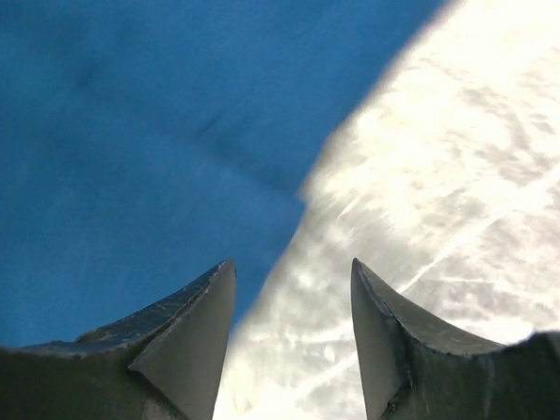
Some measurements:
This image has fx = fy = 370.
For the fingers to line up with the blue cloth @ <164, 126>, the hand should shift 7.1 cm left.
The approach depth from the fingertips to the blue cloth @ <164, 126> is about 8.4 cm.
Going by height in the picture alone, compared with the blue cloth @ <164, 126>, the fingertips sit lower.
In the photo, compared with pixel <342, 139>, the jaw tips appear lower.
